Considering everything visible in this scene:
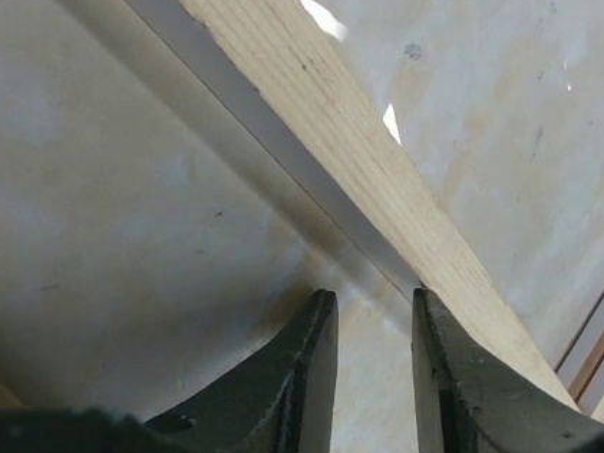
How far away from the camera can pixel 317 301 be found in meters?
0.132

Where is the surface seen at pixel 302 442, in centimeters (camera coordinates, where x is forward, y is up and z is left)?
(9.3, -3.2, 0.0)

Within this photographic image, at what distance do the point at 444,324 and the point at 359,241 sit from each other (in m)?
0.043

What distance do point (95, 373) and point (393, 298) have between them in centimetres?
8.1

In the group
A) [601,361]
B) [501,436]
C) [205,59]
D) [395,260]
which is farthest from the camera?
[601,361]

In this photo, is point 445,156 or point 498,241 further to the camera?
point 498,241

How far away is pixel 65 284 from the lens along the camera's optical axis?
111mm

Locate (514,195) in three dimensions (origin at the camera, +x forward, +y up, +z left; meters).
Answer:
(0.192, 0.010, -0.068)

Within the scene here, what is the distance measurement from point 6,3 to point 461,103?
10.8 centimetres

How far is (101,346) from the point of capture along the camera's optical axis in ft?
0.393

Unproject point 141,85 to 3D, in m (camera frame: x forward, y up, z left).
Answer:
(0.107, 0.024, 0.026)

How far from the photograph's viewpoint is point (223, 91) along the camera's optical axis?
0.115 metres

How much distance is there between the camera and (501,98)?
17.1cm

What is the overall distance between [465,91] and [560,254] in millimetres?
99

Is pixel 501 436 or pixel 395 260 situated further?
pixel 395 260

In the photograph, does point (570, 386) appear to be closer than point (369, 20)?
No

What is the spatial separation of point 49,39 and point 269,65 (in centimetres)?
3.3

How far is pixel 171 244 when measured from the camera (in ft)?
0.398

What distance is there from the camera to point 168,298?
0.411 feet

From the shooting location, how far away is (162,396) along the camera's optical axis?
0.435 feet

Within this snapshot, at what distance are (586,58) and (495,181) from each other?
54 millimetres

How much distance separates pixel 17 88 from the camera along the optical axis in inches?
3.78

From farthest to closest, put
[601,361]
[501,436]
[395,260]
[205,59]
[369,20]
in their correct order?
[601,361], [395,260], [369,20], [205,59], [501,436]
